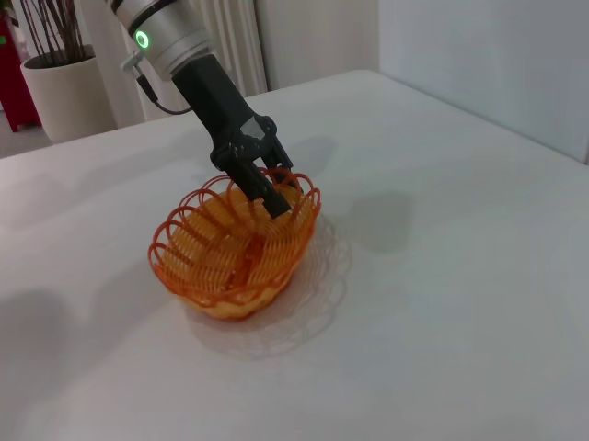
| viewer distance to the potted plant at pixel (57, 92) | 182.7 centimeters |
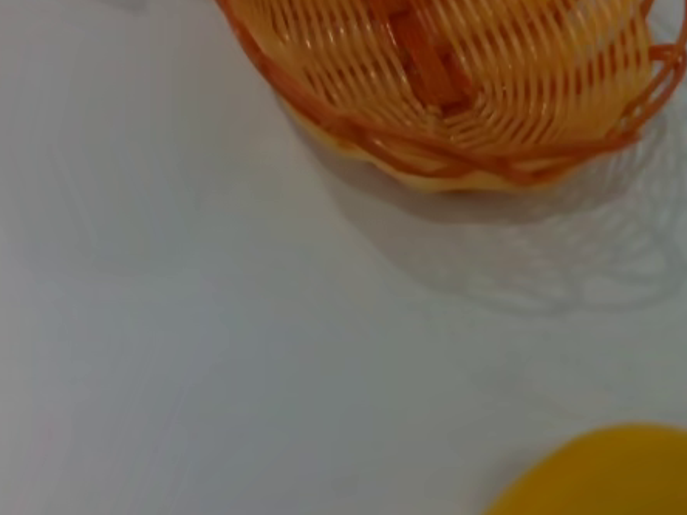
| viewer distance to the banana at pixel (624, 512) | 19.3 centimeters |
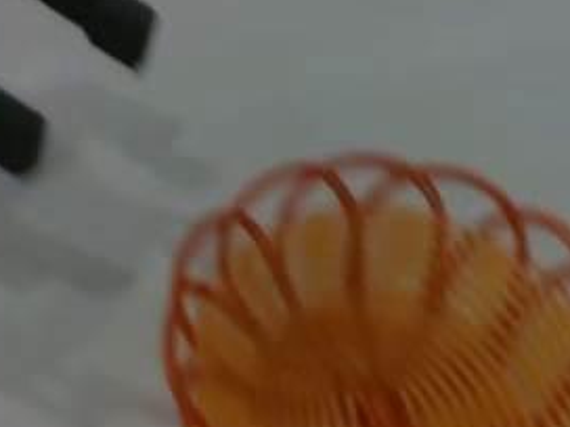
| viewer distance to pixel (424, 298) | 37.3 centimeters |
